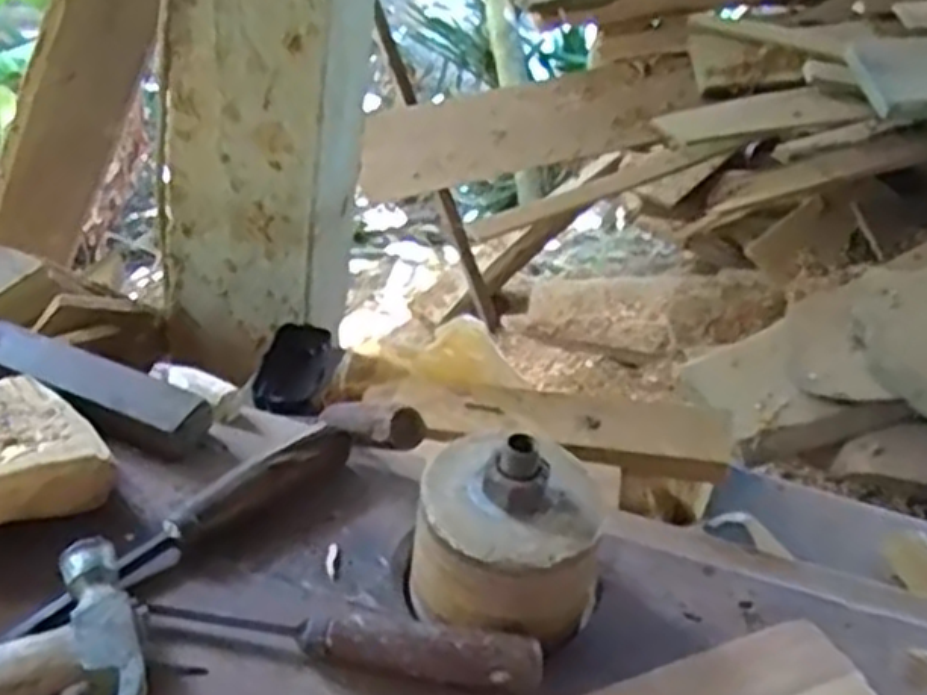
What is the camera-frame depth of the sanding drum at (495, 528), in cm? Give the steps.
Edge pixels: (512, 432), (512, 633)
Real size parallel to the image plane ≈ 11.2 cm
Size in the image = 633 - 432 = 201 px
Focal length ≈ 960 px
Distance = focal length × real size / size in the image = 960 × 11.2 / 201 = 53.5 cm
